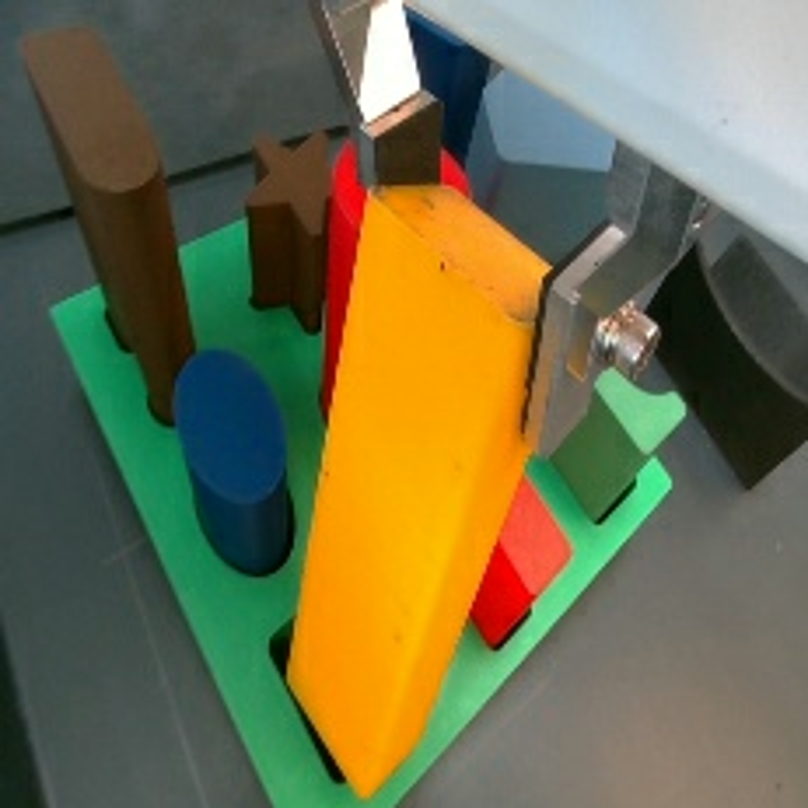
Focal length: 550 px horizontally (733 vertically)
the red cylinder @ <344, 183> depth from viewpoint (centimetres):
19.5
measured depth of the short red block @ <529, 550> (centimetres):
21.9
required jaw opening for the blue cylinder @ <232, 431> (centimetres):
3.4
